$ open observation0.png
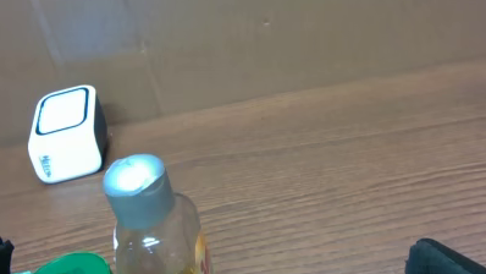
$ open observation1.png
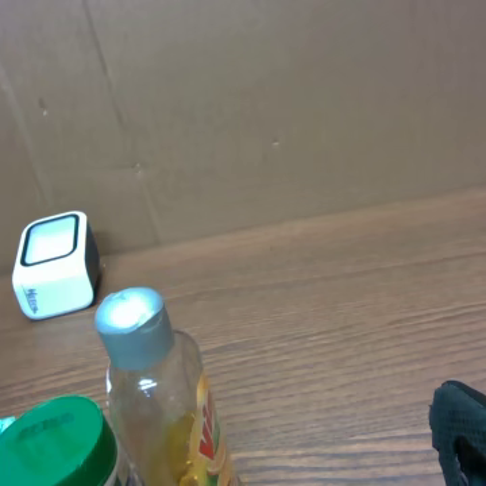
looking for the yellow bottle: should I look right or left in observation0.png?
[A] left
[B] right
[A]
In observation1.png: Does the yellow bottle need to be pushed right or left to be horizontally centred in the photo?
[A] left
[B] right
[B]
